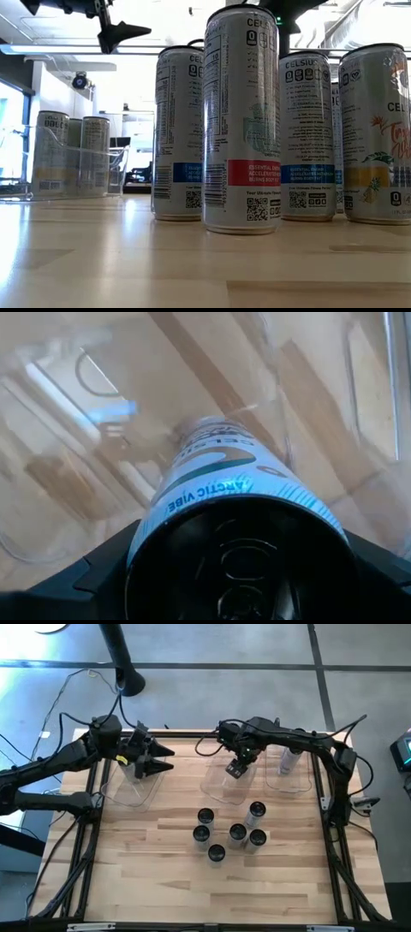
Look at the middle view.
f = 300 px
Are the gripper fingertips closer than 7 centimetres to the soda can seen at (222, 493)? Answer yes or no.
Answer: yes
